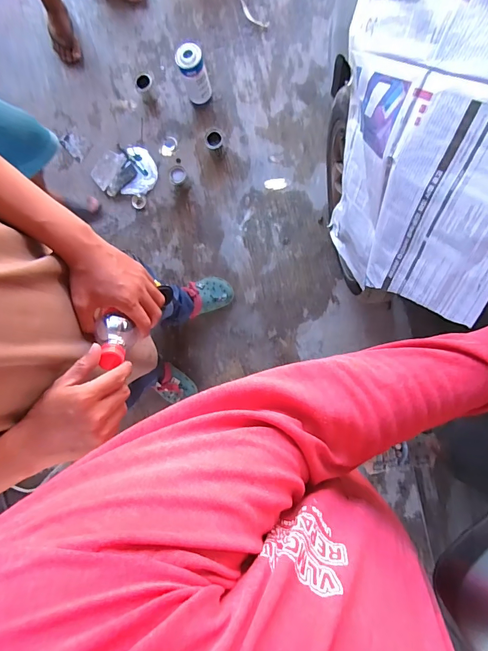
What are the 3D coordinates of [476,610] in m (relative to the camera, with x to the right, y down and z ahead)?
(0.214, 0.262, 0.354)

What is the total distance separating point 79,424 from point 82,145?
1.394m

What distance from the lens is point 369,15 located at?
720 millimetres

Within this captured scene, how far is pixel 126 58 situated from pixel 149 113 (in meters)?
0.223

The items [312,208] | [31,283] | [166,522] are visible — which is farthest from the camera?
[312,208]

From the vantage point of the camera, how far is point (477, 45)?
1.757ft

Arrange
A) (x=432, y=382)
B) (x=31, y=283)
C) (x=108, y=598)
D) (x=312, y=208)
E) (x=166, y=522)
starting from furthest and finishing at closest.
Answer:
(x=312, y=208) > (x=31, y=283) > (x=432, y=382) > (x=166, y=522) > (x=108, y=598)

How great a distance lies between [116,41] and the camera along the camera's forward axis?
145.7cm

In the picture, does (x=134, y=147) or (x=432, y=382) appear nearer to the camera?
(x=432, y=382)

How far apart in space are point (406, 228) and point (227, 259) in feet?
2.728

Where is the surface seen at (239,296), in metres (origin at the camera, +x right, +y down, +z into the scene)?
(-0.017, -0.100, 1.396)

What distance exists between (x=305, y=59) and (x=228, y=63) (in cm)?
26.5

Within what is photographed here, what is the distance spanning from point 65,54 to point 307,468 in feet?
5.711

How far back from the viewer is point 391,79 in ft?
2.186

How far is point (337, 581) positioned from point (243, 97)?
150.6 cm

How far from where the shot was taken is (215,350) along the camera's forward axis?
1396mm

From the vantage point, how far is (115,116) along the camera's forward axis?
1.438 m

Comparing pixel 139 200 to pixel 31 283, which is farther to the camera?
pixel 139 200

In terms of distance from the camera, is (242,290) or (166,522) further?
(242,290)

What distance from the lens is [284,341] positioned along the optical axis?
138.0cm

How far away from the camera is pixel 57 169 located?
1.402 m

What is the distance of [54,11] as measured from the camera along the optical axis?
4.616 feet

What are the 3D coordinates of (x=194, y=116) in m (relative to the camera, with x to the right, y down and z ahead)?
(-0.179, -0.741, 1.423)
